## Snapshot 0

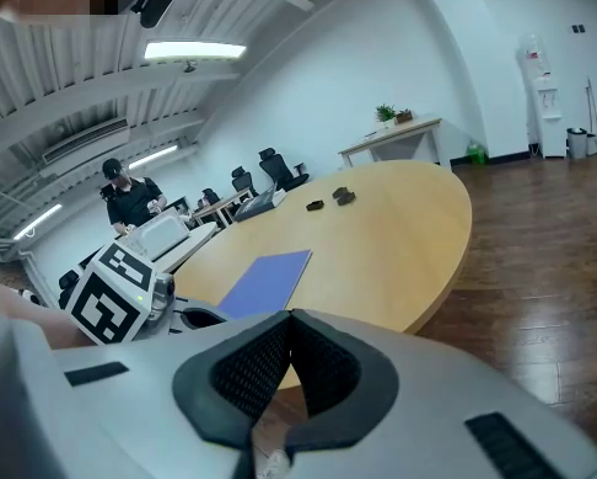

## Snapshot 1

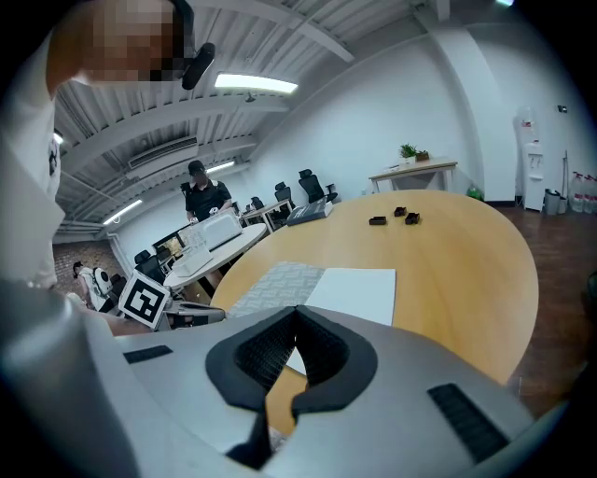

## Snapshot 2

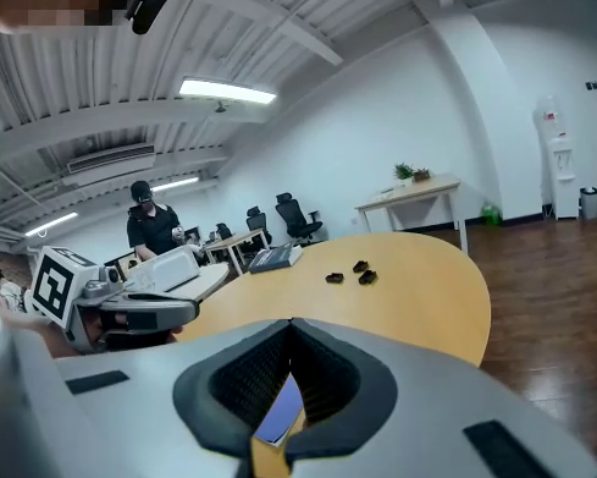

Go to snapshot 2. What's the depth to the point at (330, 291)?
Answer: 1.7 ft
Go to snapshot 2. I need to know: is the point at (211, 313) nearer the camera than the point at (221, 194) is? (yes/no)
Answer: yes
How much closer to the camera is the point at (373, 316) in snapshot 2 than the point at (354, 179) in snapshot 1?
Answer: 7.4 ft
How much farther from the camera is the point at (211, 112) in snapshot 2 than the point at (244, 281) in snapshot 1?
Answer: 5.9 ft
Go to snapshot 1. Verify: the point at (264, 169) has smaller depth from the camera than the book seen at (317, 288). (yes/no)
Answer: no
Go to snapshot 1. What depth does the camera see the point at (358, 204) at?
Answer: 2.3 ft
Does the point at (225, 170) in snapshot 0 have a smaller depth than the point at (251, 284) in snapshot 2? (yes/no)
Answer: no
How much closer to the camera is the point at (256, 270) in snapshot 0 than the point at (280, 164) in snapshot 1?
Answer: 11.0 ft
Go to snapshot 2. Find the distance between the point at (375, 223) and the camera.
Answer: 9.1 ft
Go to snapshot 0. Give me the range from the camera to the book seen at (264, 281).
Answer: 1.2 ft
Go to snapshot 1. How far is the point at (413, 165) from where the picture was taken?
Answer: 4.5 ft
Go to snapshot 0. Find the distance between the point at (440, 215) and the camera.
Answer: 0.9 ft
